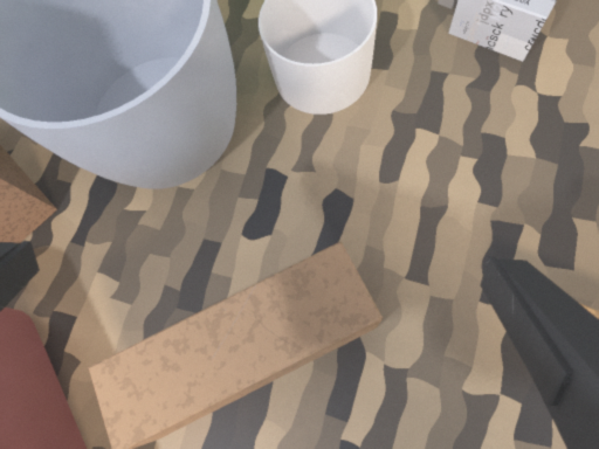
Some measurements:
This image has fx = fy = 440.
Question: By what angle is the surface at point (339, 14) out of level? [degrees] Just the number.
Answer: 88

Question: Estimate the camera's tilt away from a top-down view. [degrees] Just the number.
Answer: 19

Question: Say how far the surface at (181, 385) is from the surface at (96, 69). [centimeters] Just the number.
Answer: 19.4

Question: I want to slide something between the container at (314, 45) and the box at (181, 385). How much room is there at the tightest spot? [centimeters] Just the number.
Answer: 9.0

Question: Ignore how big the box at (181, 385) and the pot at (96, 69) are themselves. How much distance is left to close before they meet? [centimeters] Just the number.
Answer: 7.4

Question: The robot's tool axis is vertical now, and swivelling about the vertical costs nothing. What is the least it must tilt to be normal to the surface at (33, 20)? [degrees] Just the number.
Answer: 87

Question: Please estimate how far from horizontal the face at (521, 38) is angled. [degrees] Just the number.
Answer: 90

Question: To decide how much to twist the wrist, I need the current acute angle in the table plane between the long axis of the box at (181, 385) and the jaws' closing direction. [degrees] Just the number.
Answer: 28

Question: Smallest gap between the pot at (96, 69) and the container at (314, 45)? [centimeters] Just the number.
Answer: 1.7

